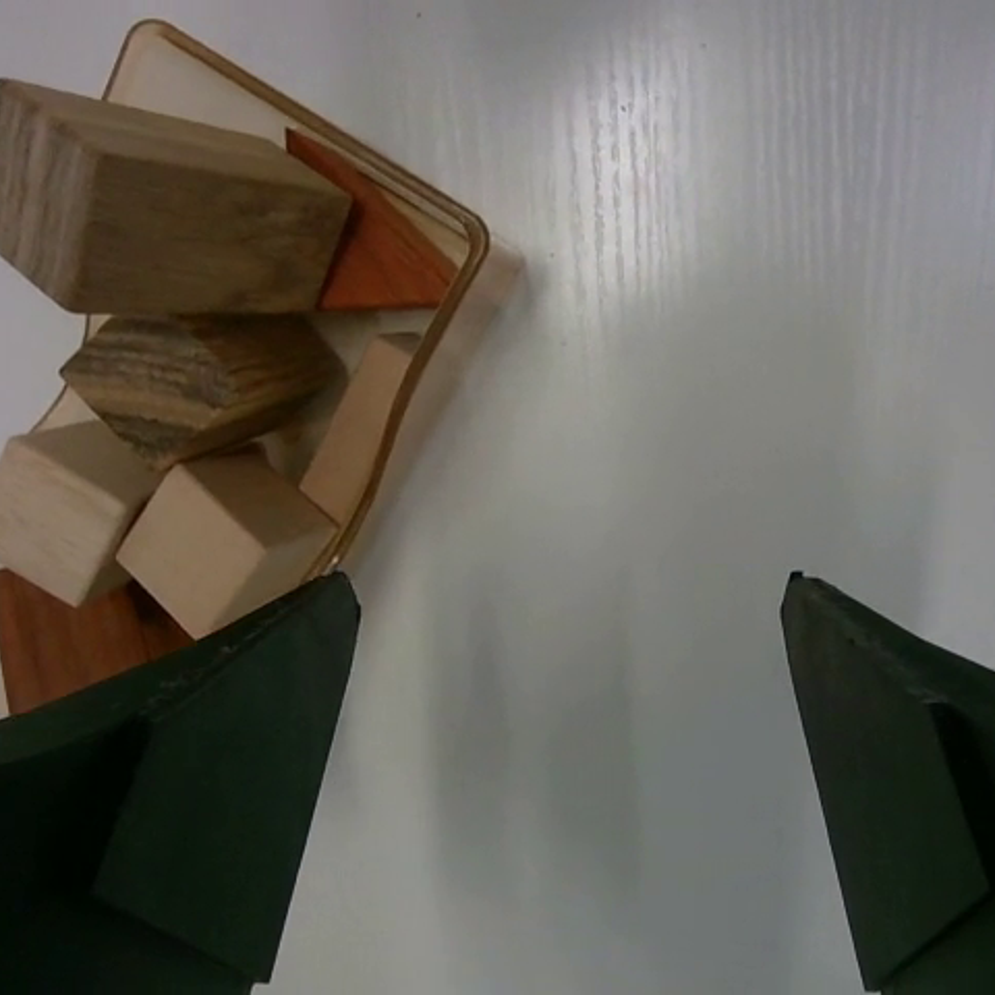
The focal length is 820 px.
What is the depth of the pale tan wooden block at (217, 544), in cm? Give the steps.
Actual span ≈ 4.0 cm
Opposite edges: (161, 601), (282, 480)
Apparent span = √((282 - 161)² + (601 - 480)²) = 171 px
Depth = focal length · actual span / apparent span = 820 · 4.0 / 171 = 19.2 cm
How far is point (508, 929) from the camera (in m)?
0.27
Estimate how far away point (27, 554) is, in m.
0.18
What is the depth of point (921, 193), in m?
0.21
